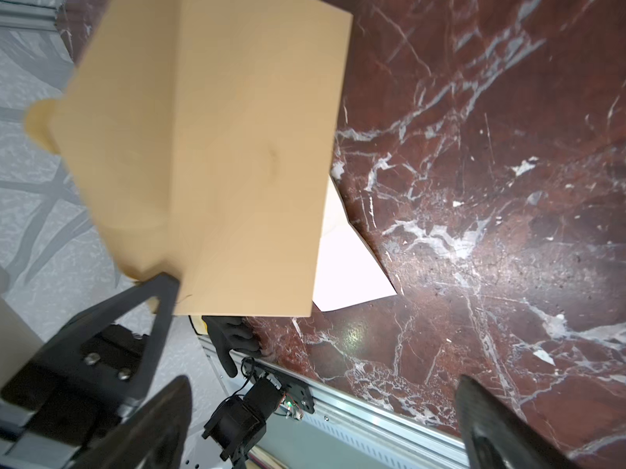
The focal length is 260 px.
Estimate how far from the lens the spot at pixel (245, 130) is. Measure in inches. ~7.2in
For this photo, is the spot at pixel (257, 79) or the spot at pixel (274, 305) closer to the camera? the spot at pixel (257, 79)
Say the depth of the spot at pixel (488, 257). Measure in inches. ~8.8in
Using depth, how far is the spot at pixel (245, 130) from the spot at pixel (257, 79)? Measure in inches. ~1.3in
